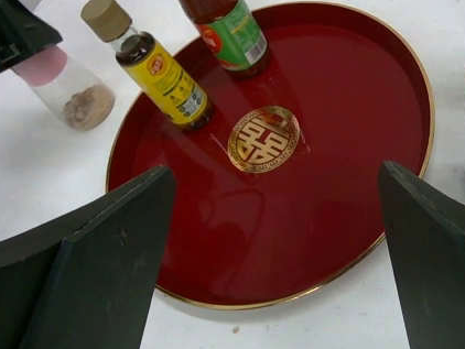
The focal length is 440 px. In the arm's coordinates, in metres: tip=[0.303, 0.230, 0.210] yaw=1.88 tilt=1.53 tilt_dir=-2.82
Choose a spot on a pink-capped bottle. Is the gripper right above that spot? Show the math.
Pink-capped bottle: at (65, 95)
Going straight down, the gripper lands at: (379, 307)
Gap right in the image ≈ -0.290 m
Gap up in the image ≈ 0.222 m
Image right, in the arm's axes = (cos(yaw), sin(yaw)) = (cos(1.88), sin(1.88)) = (-0.304, 0.953)
Image up, in the arm's axes = (-sin(yaw), cos(yaw)) = (-0.953, -0.304)
Move = gap right × image right + gap up × image up = -0.290 × (-0.304, 0.953) + 0.222 × (-0.953, -0.304) = (-0.123, -0.344) m
Goal = tip + move = (0.303, 0.230) + (-0.123, -0.344) = (0.180, -0.114) m
Distance to move = √((-0.123)² + (-0.344)²) = 0.365 m
Lined up (within 0.02 m)? 0.365 ≥ 0.02, so no
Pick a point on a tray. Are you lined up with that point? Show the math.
Tray: at (376, 102)
Going straight down, the gripper lands at: (379, 307)
Gap right in the image ≈ 0.020 m
Gap up in the image ≈ 0.165 m
Image right, in the arm's axes = (cos(yaw), sin(yaw)) = (cos(1.88), sin(1.88)) = (-0.304, 0.953)
Image up, in the arm's axes = (-sin(yaw), cos(yaw)) = (-0.953, -0.304)
Move = gap right × image right + gap up × image up = 0.020 × (-0.304, 0.953) + 0.165 × (-0.953, -0.304) = (-0.163, -0.031) m
Goal = tip + move = (0.303, 0.230) + (-0.163, -0.031) = (0.140, 0.199) m
Distance to move = √((-0.163)² + (-0.031)²) = 0.166 m
Lined up (within 0.02 m)? 0.166 ≥ 0.02, so no
